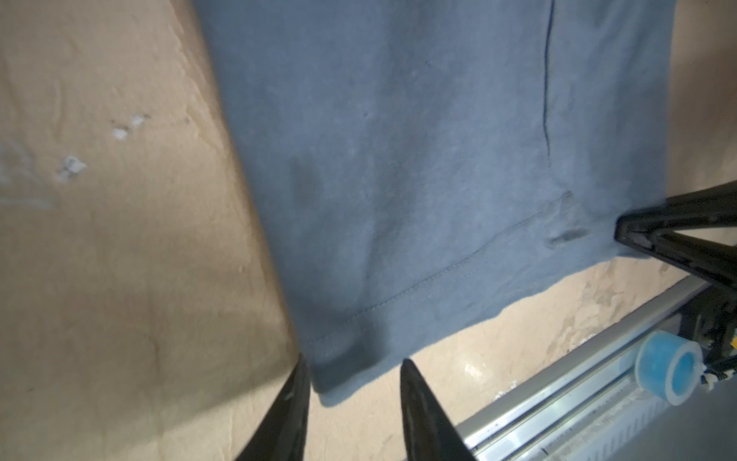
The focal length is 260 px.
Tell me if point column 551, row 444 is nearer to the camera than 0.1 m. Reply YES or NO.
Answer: NO
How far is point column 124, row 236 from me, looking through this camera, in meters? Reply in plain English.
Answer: Close to 0.074 m.
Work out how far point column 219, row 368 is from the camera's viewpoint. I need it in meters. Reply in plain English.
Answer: The depth is 0.095 m.
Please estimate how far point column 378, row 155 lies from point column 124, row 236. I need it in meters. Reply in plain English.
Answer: Close to 0.082 m.
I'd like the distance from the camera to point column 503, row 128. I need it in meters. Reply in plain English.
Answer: Looks like 0.101 m.
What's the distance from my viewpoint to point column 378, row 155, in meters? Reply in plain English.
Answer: Looks like 0.088 m.
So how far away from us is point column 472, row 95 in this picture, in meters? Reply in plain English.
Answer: Depth: 0.093 m.
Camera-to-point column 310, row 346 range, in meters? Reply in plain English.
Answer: 0.104 m.
